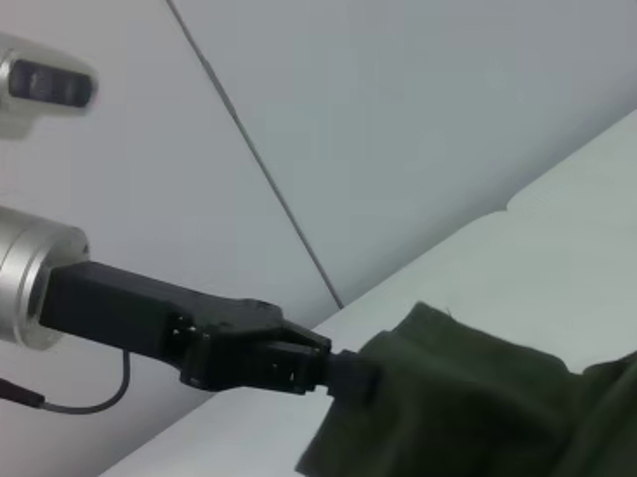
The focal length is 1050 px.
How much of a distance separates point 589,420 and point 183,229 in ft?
1.325

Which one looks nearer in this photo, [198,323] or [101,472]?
[198,323]

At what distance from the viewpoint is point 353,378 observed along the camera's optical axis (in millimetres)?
486

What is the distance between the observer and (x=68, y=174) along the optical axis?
777 millimetres

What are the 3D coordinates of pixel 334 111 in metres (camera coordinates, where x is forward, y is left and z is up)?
(0.842, -0.013, 0.101)

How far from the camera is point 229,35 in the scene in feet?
2.624

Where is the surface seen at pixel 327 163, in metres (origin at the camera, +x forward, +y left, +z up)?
(0.848, -0.007, 0.060)

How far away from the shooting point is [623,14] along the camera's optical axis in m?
0.923

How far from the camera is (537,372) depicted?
0.540 m

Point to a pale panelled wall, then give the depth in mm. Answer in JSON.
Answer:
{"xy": [372, 35], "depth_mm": 841}

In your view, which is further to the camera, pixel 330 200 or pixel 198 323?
pixel 330 200

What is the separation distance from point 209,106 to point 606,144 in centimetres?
33.8

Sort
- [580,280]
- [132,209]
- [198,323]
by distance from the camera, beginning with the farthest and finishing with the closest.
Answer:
[132,209] → [580,280] → [198,323]

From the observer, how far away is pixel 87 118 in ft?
2.540

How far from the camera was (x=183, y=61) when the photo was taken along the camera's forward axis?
0.791 m

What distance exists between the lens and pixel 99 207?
0.790 m

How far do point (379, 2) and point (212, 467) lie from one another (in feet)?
1.251

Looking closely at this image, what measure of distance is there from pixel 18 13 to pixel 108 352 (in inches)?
10.06

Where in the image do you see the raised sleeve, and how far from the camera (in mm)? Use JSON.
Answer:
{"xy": [457, 401], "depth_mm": 483}
